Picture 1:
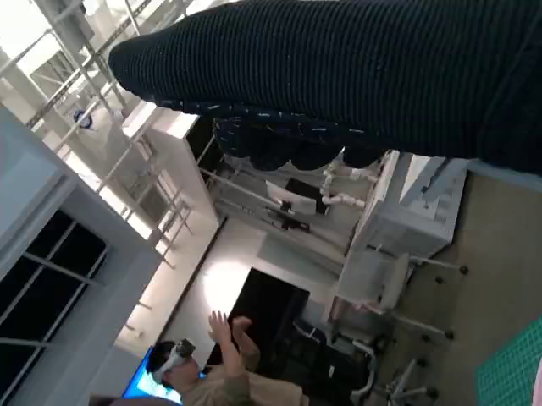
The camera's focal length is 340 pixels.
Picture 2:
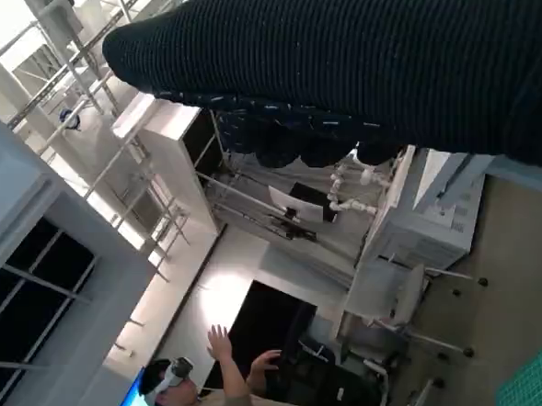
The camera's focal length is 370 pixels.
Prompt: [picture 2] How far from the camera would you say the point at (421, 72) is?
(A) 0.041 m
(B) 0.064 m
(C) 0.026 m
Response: (B)

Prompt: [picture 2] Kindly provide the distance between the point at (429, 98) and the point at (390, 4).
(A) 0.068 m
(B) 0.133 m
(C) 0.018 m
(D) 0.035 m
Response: (C)

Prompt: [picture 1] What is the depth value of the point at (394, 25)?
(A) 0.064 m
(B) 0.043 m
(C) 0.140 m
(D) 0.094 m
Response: (A)

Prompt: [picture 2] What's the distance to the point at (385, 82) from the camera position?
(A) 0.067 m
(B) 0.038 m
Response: (A)

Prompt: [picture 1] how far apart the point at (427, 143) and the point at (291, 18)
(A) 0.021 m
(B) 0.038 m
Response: (B)

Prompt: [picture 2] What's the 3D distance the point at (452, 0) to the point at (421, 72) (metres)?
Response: 0.012 m

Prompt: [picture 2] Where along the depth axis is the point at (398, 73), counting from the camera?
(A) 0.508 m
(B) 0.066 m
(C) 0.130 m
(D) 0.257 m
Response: (B)

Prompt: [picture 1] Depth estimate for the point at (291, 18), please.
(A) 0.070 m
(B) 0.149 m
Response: (A)

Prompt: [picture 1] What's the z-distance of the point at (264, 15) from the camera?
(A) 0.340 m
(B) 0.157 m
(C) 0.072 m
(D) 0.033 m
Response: (C)

